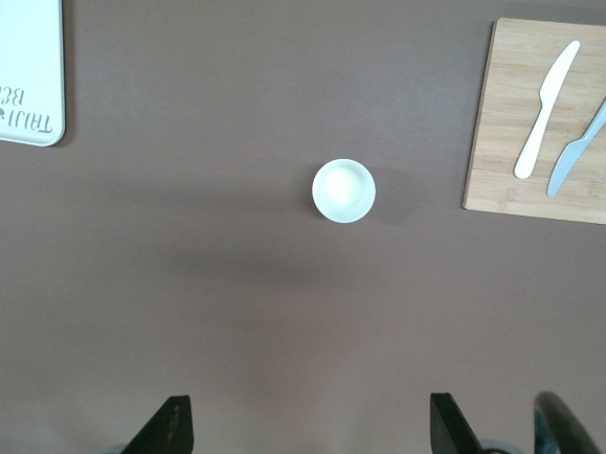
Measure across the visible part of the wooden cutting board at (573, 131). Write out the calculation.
True size ~ 24.0 cm
Endpoints: (566, 219), (583, 25)
Size in pixels = sqrt((583 - 566)**2 + (219 - 25)**2) = 195 px
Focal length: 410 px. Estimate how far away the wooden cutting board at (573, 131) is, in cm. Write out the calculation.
Depth = focal length * true size / size in pixels = 410 * 24.0 / 195 = 50.5 cm
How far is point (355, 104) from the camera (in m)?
0.537
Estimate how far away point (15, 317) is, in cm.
64.1
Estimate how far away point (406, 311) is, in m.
0.606
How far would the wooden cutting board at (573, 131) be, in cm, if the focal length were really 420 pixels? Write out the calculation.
Depth = focal length * true size / size in pixels = 420 * 24.0 / 195 = 51.7 cm
